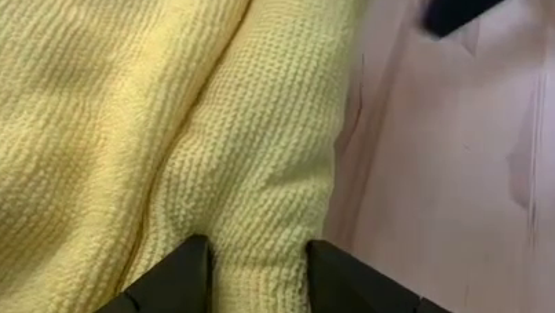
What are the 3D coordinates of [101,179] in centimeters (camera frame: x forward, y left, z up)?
(10.3, 4.2, -0.6)

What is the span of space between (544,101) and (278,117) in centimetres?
13.0

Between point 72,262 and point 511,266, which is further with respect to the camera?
point 511,266

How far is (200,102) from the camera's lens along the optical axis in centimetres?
11.1

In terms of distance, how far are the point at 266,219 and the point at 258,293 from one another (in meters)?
0.016

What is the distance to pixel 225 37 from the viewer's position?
0.118 m

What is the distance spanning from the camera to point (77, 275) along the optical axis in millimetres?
90

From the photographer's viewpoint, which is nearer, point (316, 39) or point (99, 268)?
point (99, 268)

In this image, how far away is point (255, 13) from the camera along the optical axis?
122 millimetres

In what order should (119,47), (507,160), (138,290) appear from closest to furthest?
(138,290) < (119,47) < (507,160)

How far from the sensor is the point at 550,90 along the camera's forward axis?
0.635ft

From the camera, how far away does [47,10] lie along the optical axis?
113 mm

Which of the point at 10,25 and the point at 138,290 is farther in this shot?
the point at 10,25

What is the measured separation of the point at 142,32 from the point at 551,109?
159 mm

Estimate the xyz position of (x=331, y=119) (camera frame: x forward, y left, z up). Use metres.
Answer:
(0.115, -0.013, 0.009)

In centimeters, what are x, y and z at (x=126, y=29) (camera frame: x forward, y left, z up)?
(12.3, 4.3, 3.6)

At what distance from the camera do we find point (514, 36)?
19.5cm

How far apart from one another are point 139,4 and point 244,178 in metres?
0.062

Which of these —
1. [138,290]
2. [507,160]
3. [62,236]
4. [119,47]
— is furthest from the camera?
[507,160]

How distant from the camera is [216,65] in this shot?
11.6 centimetres

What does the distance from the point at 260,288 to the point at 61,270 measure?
0.044 m

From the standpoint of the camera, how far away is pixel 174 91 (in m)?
0.107

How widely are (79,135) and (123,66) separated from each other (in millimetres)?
24
